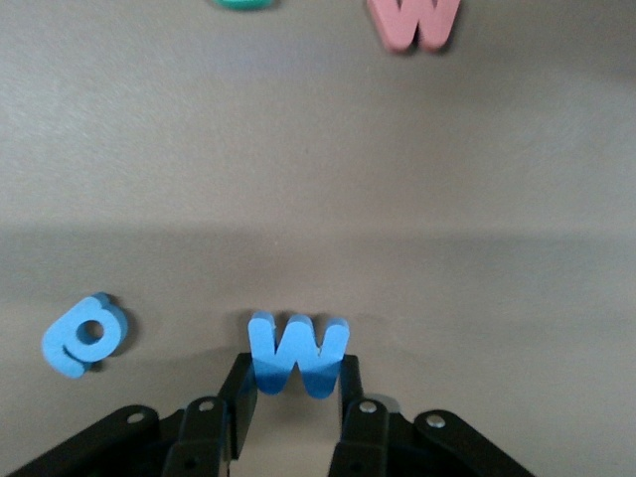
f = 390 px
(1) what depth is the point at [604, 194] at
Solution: 0.168 meters
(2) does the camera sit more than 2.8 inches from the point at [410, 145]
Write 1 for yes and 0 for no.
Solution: 1
